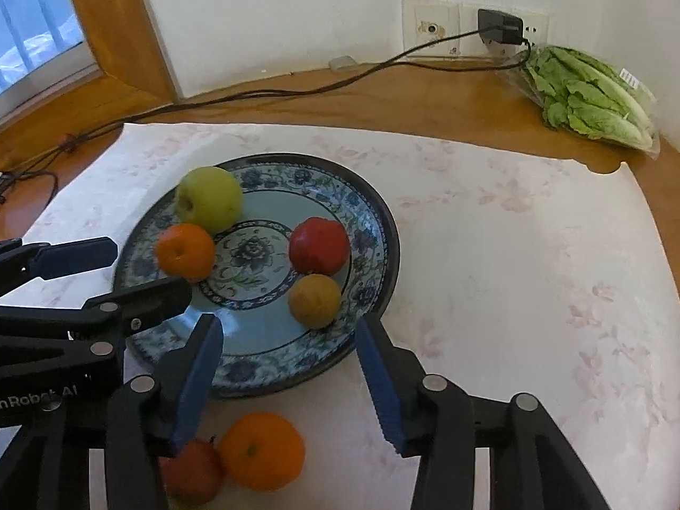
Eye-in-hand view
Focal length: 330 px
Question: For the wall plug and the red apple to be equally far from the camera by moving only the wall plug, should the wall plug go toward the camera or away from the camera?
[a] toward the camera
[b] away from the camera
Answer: a

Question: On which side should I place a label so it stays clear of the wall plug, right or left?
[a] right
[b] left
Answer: b

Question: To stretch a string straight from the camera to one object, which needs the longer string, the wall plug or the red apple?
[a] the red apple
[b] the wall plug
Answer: b

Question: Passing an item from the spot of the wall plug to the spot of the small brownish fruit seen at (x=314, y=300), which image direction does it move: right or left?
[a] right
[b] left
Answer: b

